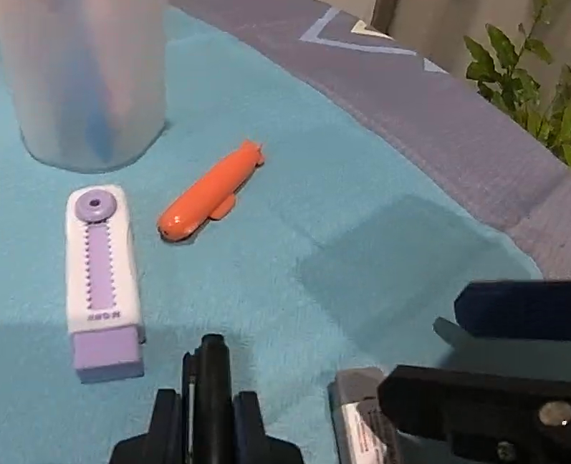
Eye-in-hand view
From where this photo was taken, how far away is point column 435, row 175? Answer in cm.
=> The camera is 22.9 cm from point column 435, row 175.
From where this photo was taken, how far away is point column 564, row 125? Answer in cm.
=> The camera is 53.8 cm from point column 564, row 125.
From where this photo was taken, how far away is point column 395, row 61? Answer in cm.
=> The camera is 33.4 cm from point column 395, row 61.
